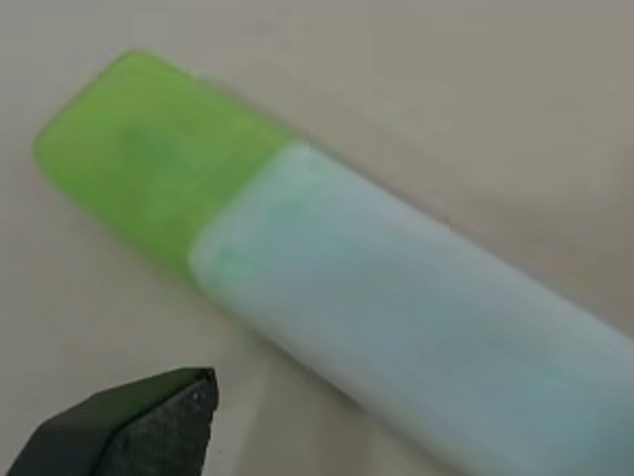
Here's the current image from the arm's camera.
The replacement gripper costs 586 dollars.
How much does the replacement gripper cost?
The replacement gripper costs 586 dollars.

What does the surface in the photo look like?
Plain, greyish-beige and smooth-looking

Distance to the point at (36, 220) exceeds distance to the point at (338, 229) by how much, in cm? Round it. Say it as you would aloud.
Two centimetres.

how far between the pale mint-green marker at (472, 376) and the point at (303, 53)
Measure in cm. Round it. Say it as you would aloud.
Seven centimetres.

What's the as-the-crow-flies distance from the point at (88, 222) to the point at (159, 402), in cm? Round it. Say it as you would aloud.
Five centimetres.

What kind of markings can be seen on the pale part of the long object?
Faint green smudges

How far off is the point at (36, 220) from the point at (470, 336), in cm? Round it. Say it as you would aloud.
Seven centimetres.

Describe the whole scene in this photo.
A blurry, close-up view shows a long object with a bright green end and a pale bluish-white body lying diagonally on a plain surface. A dark, angular gripper tip pokes in at the lower left corner.

